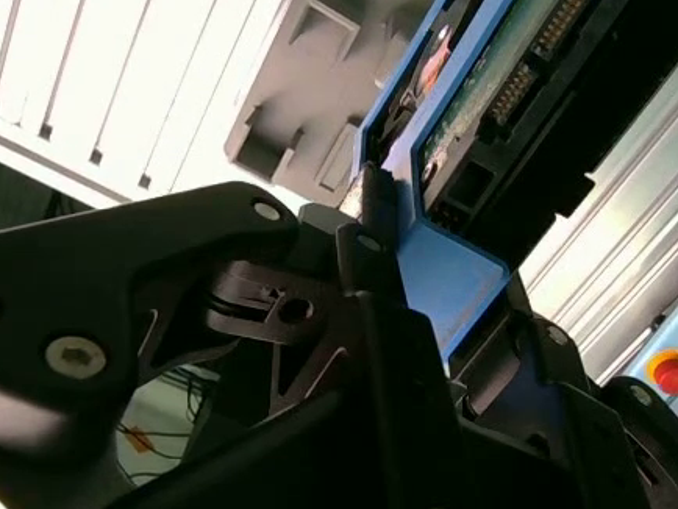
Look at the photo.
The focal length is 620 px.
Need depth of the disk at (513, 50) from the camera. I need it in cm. Approximately 12.5 cm.
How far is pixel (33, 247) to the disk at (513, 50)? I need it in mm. approx 95 mm
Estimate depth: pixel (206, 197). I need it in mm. Close to 107 mm.
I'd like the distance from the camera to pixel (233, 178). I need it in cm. The depth is 49.1 cm.
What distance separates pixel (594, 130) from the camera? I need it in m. About 0.119 m from the camera.
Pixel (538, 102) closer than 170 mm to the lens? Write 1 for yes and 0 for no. 1
